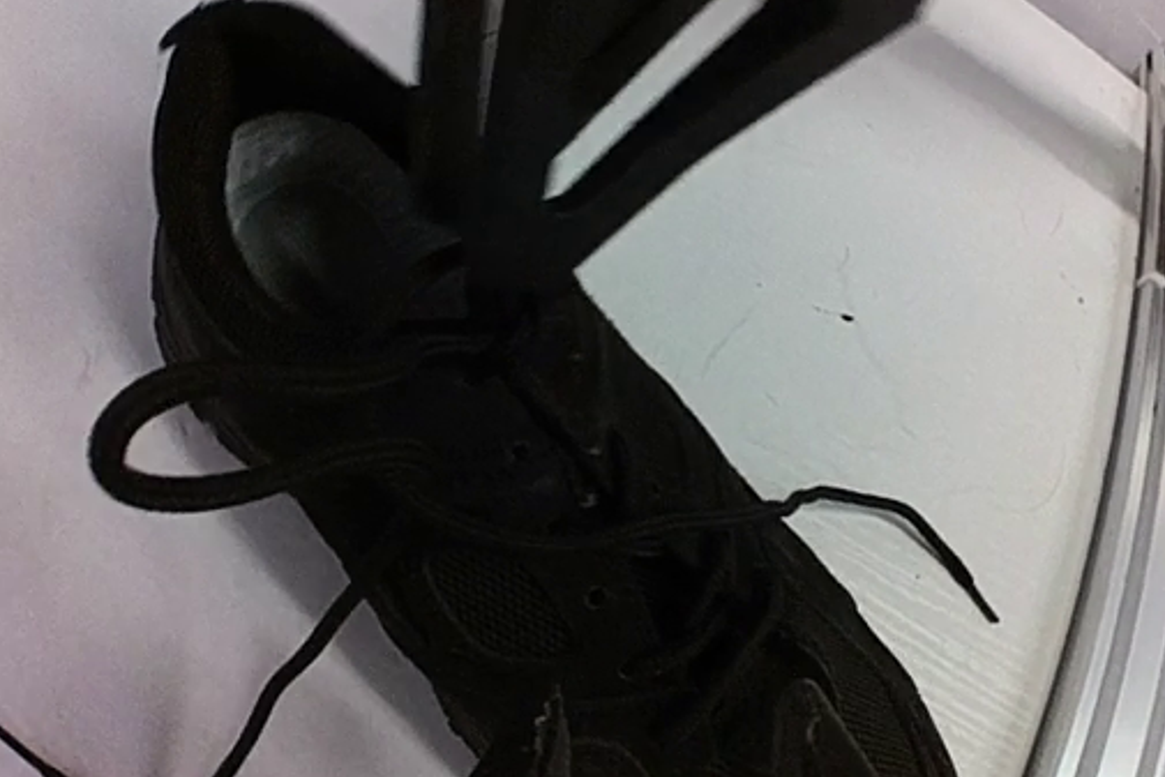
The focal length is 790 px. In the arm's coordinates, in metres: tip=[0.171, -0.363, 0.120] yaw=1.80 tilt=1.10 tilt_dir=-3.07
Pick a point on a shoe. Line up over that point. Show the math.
Shoe: pixel (534, 515)
Where the gripper would land: (610, 737)
Gap right in the image: about -0.019 m
Gap up in the image: about 0.036 m
Image right, in the arm's axes = (cos(yaw), sin(yaw)) = (cos(1.80), sin(1.80)) = (-0.227, 0.974)
Image up, in the arm's axes = (-sin(yaw), cos(yaw)) = (-0.974, -0.227)
Move = gap right * image right + gap up * image up = -0.019 * (-0.227, 0.974) + 0.036 * (-0.974, -0.227) = (-0.031, -0.027) m
Target = tip + move = (0.171, -0.363) + (-0.031, -0.027) = (0.140, -0.390) m
Distance to move = sqrt((-0.031)^2 + (-0.027)^2) = 0.041 m
Lined up already (within 0.02 m)? 0.041 >= 0.02, so no
